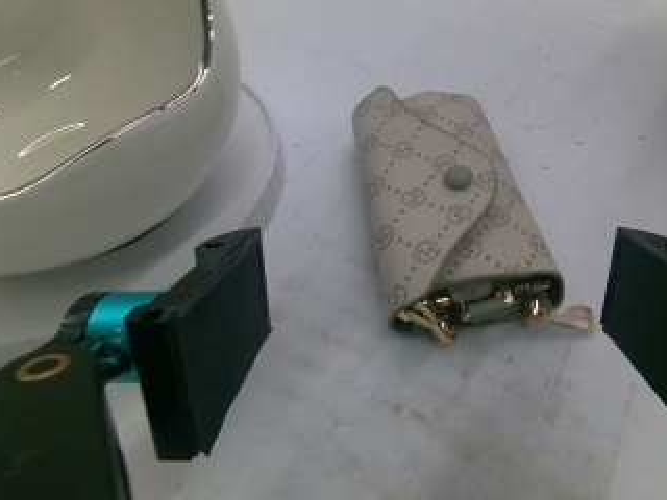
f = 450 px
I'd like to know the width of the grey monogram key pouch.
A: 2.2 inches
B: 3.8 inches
A
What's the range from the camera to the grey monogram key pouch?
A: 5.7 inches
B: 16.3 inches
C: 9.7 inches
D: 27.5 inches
A
